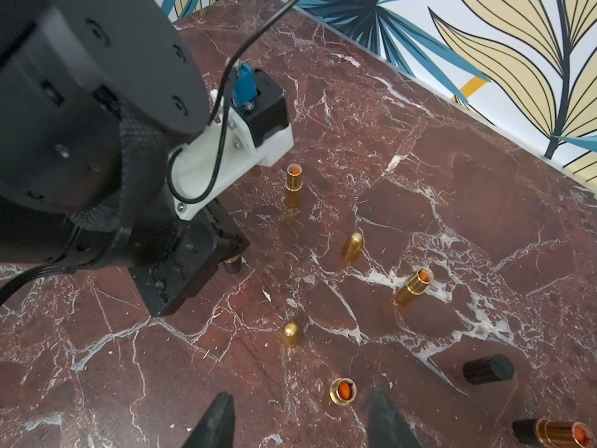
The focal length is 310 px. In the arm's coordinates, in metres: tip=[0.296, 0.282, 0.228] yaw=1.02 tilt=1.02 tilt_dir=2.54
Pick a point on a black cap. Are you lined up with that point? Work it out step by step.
Black cap: pixel (489, 369)
Going straight down, the gripper lands at: (281, 427)
Error right in the image ≈ 0.180 m
Error up in the image ≈ 0.041 m
Image right, in the arm's axes = (cos(yaw), sin(yaw)) = (cos(1.02), sin(1.02)) = (0.523, 0.852)
Image up, in the arm's axes = (-sin(yaw), cos(yaw)) = (-0.852, 0.523)
Move = error right × image right + error up × image up = 0.180 × (0.523, 0.852) + 0.041 × (-0.852, 0.523) = (0.059, 0.175) m
Goal = tip + move = (0.296, 0.282) + (0.059, 0.175) = (0.355, 0.457) m
Length of the move = √(0.059² + 0.175²) = 0.185 m
Lined up (within 0.02 m)? 0.185 ≥ 0.02, so no
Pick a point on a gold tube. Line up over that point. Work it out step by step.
Gold tube: pixel (420, 280)
Going straight down, the gripper lands at: (281, 427)
Error right in the image ≈ 0.124 m
Error up in the image ≈ 0.110 m
Image right, in the arm's axes = (cos(yaw), sin(yaw)) = (cos(1.02), sin(1.02)) = (0.523, 0.852)
Image up, in the arm's axes = (-sin(yaw), cos(yaw)) = (-0.852, 0.523)
Move = error right × image right + error up × image up = 0.124 × (0.523, 0.852) + 0.110 × (-0.852, 0.523) = (-0.029, 0.163) m
Goal = tip + move = (0.296, 0.282) + (-0.029, 0.163) = (0.267, 0.445) m
Length of the move = √((-0.029)² + 0.163²) = 0.166 m
Lined up to begin with (within 0.02 m)? 0.166 ≥ 0.02, so no
